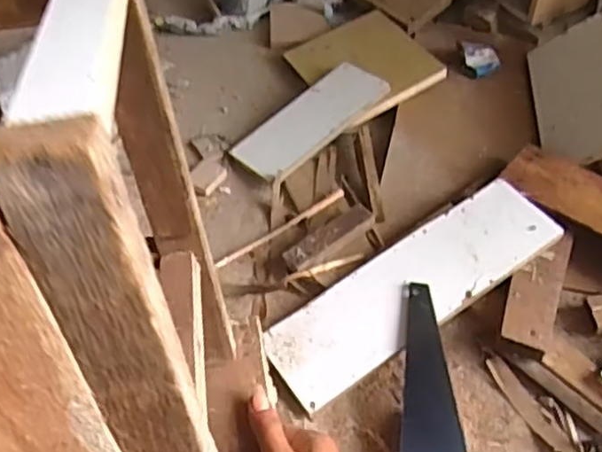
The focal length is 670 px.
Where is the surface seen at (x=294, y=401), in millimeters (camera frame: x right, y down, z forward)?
(-7, 207, 790)

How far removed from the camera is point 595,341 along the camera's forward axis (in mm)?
828

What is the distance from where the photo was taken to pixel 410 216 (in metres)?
0.961

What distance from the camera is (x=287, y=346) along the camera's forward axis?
0.822 m

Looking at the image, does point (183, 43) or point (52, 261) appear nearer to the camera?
point (52, 261)

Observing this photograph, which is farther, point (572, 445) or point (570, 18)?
point (570, 18)

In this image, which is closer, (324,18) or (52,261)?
(52,261)

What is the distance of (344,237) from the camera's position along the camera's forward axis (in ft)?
3.001

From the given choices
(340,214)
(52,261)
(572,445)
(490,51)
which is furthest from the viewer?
(490,51)

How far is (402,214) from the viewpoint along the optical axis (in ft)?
3.159

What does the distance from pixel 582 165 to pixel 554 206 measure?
101 millimetres

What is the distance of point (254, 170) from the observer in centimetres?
103.4

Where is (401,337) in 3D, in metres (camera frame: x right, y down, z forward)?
(0.121, 0.134, 0.807)

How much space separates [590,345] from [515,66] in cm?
53.1

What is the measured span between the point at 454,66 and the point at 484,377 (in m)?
0.591

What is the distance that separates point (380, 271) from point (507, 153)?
0.310m

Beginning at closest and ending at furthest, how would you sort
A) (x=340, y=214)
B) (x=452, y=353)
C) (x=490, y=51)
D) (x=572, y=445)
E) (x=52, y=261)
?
(x=52, y=261) → (x=572, y=445) → (x=452, y=353) → (x=340, y=214) → (x=490, y=51)

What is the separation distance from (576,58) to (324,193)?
0.467 meters

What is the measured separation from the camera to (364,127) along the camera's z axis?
3.470 ft

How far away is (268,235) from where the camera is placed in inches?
37.53

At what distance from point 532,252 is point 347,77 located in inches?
16.82

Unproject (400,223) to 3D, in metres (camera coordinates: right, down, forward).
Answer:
(0.142, -0.003, 0.953)

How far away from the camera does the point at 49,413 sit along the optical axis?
26.7 centimetres
